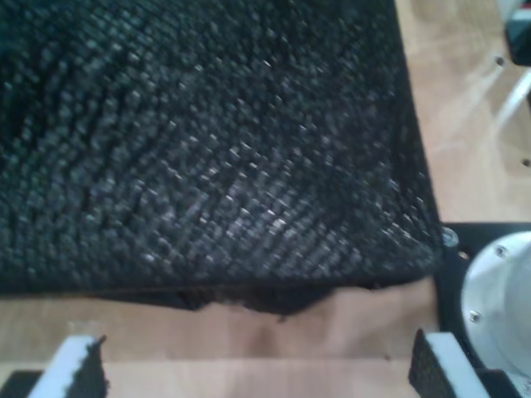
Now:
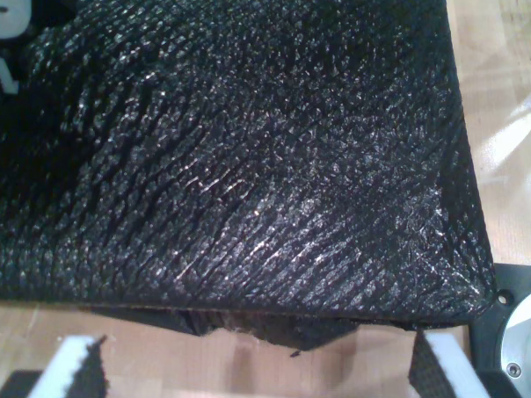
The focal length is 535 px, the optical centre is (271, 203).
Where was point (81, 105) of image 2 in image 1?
[62, 112]
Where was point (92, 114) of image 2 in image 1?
[74, 119]
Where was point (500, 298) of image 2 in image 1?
[460, 253]
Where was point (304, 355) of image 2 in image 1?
[289, 319]
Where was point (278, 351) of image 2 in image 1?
[266, 318]
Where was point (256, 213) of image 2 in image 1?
[229, 198]
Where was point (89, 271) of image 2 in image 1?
[89, 264]
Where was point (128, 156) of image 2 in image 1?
[112, 157]
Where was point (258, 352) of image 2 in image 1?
[248, 320]
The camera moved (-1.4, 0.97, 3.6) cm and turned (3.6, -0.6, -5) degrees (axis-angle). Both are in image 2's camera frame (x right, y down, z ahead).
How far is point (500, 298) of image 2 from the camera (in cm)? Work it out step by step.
Match in image 1: (460, 253)
Lens distortion: small
With the camera's turn undone = (460, 253) rotated by (-3.6, 0.6, 5) degrees = (461, 304)
Disparity in x = 461 - 500 = -39 px
Pixels from centre = 461 - 271 = 190 px
Depth = (focal length * move right - pixels from centre * move ahead) / disparity = (535 * (-1.4) - 190 * 3.6) / (-39) = (-749 - 684) / (-39) = -1433 / (-39) = 36.7 cm
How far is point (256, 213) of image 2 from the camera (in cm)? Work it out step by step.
Match in image 1: (229, 198)
Lens distortion: small
With the camera's turn undone = (229, 198) rotated by (-3.6, 0.6, 5) degrees = (234, 228)
Disparity in x = 234 - 256 = -22 px
Pixels from centre = 234 - 271 = -37 px
Depth = (focal length * move right - pixels from centre * move ahead) / disparity = (535 * (-1.4) - (-37) * 3.6) / (-22) = (-749 - (-133.2)) / (-22) = -615.8 / (-22) = 28.0 cm
